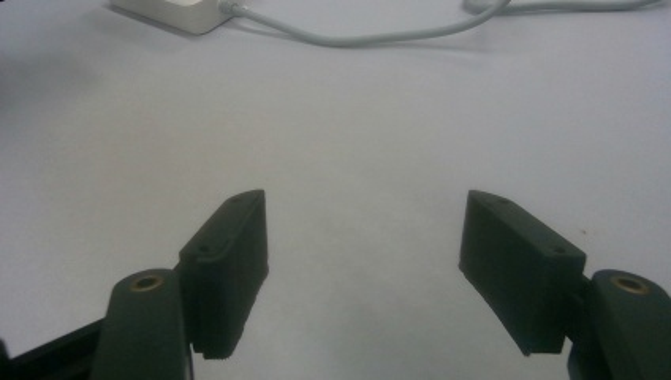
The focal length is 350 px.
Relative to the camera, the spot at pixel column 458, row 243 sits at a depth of 0.178 m.
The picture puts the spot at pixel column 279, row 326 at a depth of 0.160 m.
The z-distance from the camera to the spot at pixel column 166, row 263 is 0.183 m.
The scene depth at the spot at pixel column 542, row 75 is 0.254 m.
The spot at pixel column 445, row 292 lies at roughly 0.164 m from the camera.
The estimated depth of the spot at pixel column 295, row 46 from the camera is 0.298 m.
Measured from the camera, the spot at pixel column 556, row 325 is 0.071 m away.
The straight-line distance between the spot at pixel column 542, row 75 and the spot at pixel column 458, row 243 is 0.163 m.
